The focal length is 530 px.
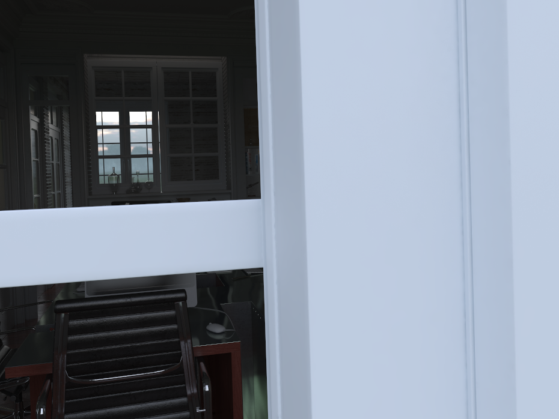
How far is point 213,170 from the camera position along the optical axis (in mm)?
6100

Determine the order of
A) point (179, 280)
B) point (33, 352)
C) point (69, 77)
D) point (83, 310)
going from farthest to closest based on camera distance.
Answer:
1. point (69, 77)
2. point (179, 280)
3. point (33, 352)
4. point (83, 310)

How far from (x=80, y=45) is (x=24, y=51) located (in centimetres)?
53

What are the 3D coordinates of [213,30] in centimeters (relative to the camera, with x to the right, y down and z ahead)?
(-70, -189, 554)

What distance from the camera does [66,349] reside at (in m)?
1.77

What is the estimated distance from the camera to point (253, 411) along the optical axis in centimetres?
287

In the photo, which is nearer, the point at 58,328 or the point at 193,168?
the point at 58,328

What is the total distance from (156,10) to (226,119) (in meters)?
1.38

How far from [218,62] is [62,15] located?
5.58ft

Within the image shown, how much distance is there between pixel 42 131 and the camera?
21.9ft

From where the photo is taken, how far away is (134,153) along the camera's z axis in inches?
231

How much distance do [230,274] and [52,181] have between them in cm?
495

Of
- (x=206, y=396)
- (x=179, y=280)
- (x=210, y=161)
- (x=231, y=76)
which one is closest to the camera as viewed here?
(x=206, y=396)

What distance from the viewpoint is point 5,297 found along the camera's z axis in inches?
194

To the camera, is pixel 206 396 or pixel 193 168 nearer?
pixel 206 396

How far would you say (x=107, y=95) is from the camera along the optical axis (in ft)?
18.9

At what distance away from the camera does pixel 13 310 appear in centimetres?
514

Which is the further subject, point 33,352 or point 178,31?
point 178,31

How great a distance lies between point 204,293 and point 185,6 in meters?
3.13

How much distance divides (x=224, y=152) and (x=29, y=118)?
6.71 feet

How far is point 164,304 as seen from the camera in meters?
1.84

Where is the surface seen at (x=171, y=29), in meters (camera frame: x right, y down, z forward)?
(-1.12, -1.87, 5.43)

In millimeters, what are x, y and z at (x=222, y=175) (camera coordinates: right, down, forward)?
(-662, -392, 6100)
